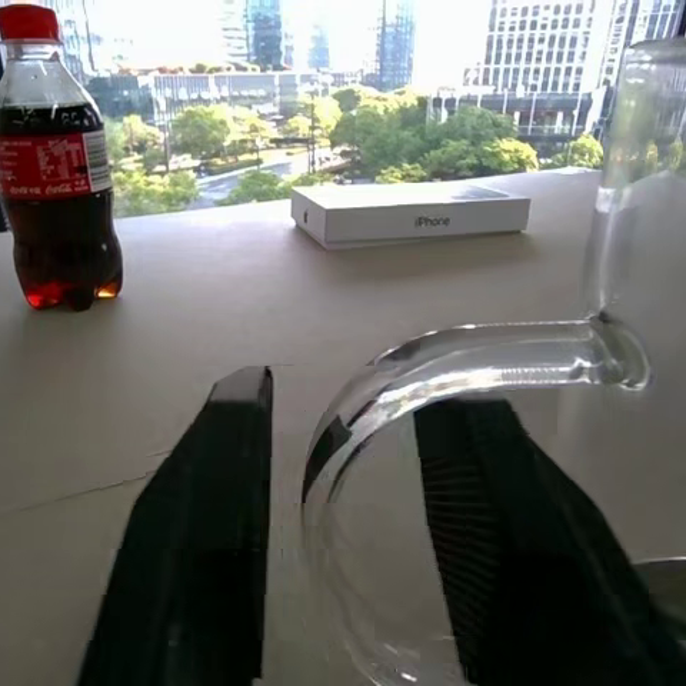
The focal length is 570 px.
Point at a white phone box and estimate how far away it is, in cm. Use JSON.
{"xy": [412, 213], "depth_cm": 42.2}
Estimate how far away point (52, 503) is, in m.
0.16
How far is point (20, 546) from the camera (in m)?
0.15
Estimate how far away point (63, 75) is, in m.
0.28
